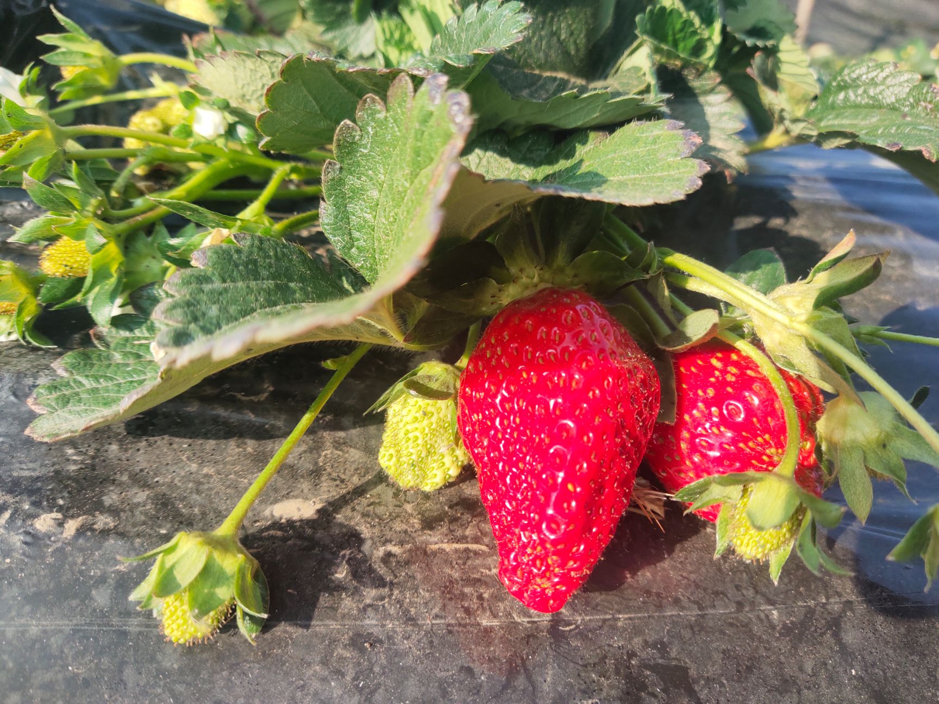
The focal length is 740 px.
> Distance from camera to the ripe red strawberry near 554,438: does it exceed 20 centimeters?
no
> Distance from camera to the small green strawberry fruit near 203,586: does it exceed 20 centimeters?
no
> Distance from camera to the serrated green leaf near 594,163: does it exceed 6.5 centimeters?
yes
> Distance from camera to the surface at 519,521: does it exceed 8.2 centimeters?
yes
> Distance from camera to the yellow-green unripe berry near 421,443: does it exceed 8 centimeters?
yes
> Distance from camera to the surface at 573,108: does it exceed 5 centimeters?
yes
